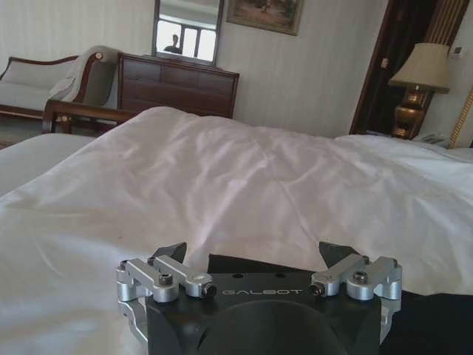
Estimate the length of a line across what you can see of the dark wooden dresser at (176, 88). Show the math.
Real span ~ 113.1 cm
Edge pixels: (118, 81), (235, 96)
Span in the image = sqrt((235 - 118)**2 + (96 - 81)**2) = 118 px
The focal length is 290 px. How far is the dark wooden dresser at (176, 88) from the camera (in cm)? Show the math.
Distance = focal length * real span / span in the image = 290 * 113.1 / 118 = 278.0 cm
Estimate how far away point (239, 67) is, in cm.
330.3
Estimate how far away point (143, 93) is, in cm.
283.4
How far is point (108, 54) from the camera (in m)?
2.525
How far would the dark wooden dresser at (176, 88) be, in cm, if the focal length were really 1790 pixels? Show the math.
Distance = focal length * real span / span in the image = 1790 * 113.1 / 118 = 1715.7 cm
